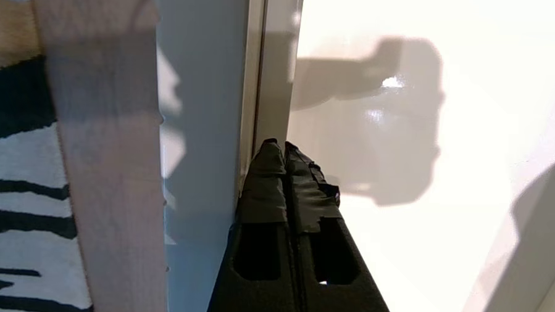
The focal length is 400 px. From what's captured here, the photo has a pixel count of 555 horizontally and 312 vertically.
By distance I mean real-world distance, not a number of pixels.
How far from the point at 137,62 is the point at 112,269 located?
35.1 cm

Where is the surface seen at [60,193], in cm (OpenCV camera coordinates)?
(-32.7, 5.6, 56.6)

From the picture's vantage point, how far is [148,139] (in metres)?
0.54

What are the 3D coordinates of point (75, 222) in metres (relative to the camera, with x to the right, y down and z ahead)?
(-0.317, 0.105, 0.590)

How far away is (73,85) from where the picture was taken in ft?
1.65

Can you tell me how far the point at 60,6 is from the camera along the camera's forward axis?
0.46 m

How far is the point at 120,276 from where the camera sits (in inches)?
25.07

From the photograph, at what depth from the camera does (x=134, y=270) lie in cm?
63.3

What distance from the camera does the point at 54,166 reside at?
54.8 cm

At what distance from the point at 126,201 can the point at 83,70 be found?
0.651 ft

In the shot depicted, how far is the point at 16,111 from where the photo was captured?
0.51 m

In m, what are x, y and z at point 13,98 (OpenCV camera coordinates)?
(-0.354, -0.078, 0.505)

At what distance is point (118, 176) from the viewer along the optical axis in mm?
559

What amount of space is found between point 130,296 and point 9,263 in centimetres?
20.9

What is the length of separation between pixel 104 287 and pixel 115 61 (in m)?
0.39

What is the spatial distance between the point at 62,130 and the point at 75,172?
6.6cm

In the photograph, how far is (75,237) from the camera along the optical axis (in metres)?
0.60

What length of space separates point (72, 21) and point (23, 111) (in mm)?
146
